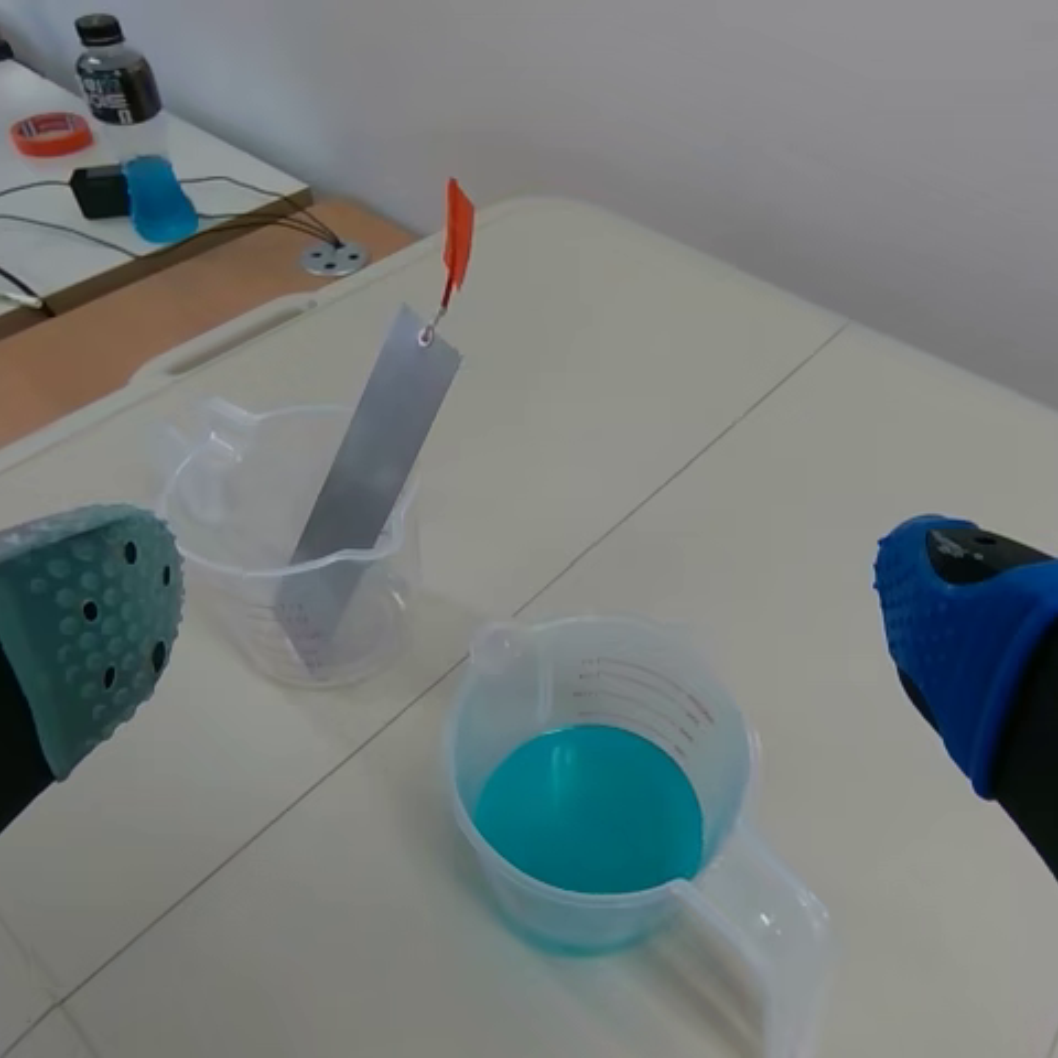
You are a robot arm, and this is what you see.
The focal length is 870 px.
### Gust hitting the blue solution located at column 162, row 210 on its outward-facing side: would it move right or left in the photo?
A: left B: right
B: right

### Split the photo with one vertical cut so the blue solution and the thin handle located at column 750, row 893 land in different parts: is the blue solution in the left or right part?
A: left B: right
A: left

### If the thin handle were pushed directly toward the centre of the photo, which way would it move in the image, left or right?
A: right B: left
B: left

### Consider two claims. First: the blue solution is farther from the lens than the thin handle. Second: the thin handle is farther from the lens than the blue solution. Which one is correct, the first claim or the second claim?
A: the second claim B: the first claim
B: the first claim

